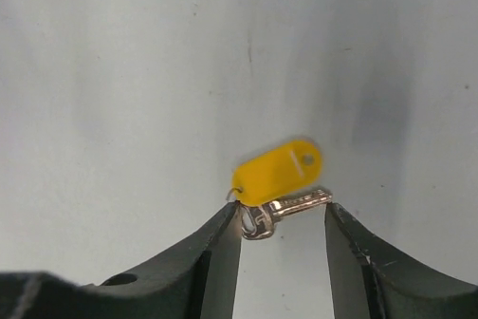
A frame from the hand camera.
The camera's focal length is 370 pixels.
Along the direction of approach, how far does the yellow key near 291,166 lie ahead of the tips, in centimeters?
Only counting the approach direction, the yellow key near 291,166 is forward of the fingertip plane by 3.2 cm.
